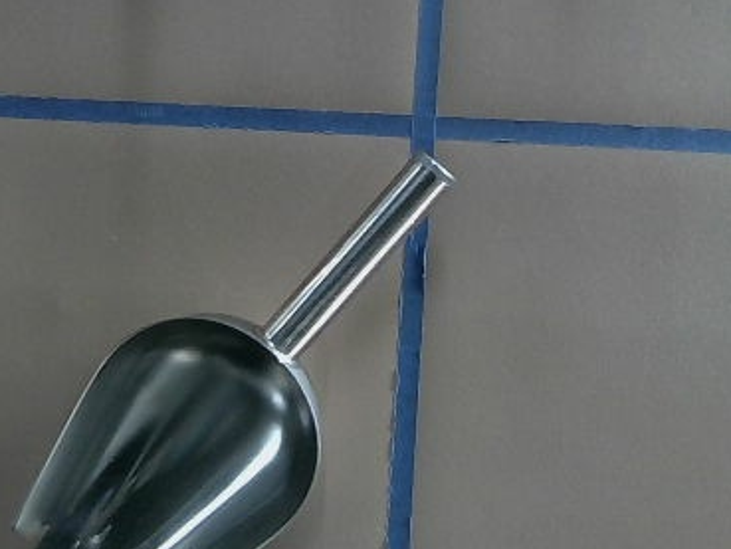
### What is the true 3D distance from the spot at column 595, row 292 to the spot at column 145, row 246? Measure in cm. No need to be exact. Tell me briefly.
Close to 20 cm.

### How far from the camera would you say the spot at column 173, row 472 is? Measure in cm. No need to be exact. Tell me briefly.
Looks like 37 cm.

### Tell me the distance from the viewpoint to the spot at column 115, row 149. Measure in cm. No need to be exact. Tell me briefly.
Estimated at 40 cm.

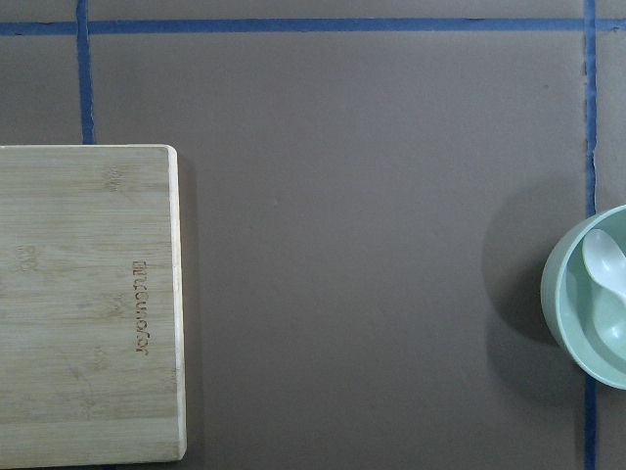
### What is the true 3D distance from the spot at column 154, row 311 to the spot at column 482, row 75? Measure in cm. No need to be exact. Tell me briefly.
Close to 32 cm.

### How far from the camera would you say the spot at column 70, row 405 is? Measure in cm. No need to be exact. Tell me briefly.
Looks like 34 cm.

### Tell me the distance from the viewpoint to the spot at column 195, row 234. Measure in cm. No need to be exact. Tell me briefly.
Estimated at 36 cm.

